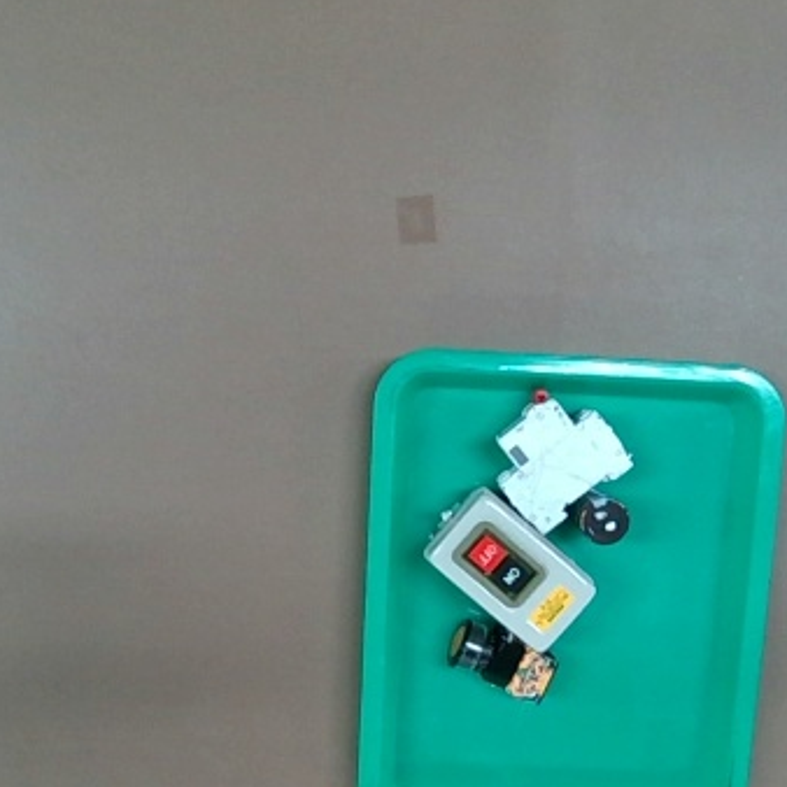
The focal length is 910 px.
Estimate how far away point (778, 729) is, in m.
0.632
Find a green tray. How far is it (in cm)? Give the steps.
Position in the image: (641, 727)
Edge pixels: (367, 593), (765, 613)
Span in pixels = √((765 − 367)² + (613 − 593)²) = 399 px
Real span ≈ 26.3 cm
Depth = focal length × real span / span in pixels = 910 × 26.3 / 399 = 60.0 cm
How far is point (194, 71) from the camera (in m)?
0.566
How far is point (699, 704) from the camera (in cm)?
62.5
